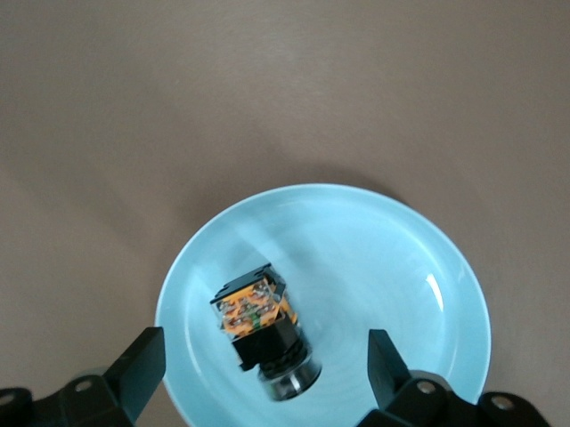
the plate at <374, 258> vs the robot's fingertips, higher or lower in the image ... Higher.
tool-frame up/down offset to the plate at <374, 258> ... 36 mm up.
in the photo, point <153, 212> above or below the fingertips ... Above.
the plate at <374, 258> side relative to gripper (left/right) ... Right.
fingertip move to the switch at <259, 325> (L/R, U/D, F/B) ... 5 mm to the left, 3 mm up, 20 mm forward.
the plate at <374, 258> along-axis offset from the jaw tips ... 37 mm.
